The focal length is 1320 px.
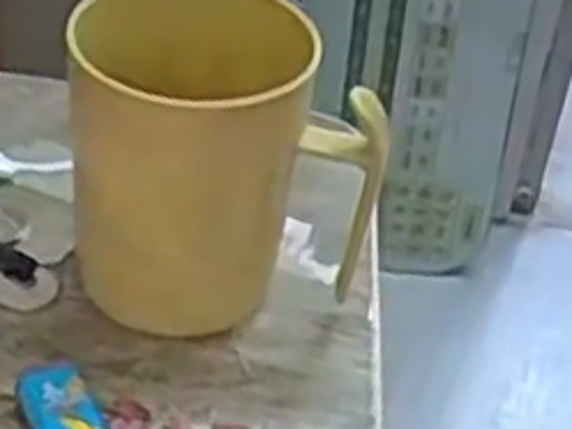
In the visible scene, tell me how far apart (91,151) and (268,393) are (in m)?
0.10

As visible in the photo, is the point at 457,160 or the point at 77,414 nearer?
the point at 77,414

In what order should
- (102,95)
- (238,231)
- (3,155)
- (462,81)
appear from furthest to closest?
(462,81) → (3,155) → (238,231) → (102,95)

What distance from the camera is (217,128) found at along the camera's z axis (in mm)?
421

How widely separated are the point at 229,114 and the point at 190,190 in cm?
3.2

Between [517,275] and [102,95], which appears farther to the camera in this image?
[517,275]

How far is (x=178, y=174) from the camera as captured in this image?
43.1 centimetres

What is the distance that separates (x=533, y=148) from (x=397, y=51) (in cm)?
26.3

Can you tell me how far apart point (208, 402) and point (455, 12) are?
104.9 centimetres

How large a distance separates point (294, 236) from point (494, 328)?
102.5cm

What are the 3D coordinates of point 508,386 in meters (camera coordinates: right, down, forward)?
(0.244, 0.188, 1.457)

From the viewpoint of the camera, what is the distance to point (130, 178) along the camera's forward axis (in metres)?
0.43

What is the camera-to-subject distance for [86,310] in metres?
0.48

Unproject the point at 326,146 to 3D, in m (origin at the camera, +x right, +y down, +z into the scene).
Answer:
(0.014, -0.023, 0.451)

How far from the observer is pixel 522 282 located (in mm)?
1626

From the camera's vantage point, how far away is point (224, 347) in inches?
18.85

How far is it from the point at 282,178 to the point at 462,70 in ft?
3.52

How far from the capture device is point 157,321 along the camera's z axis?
47.7 centimetres

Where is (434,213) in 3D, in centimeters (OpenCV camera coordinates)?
(17.7, -0.1, 158.6)

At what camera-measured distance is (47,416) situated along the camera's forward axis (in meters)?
0.43

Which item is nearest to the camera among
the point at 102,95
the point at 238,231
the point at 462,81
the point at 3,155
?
the point at 102,95

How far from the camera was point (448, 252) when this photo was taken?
161.1 cm

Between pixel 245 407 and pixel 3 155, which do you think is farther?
pixel 3 155
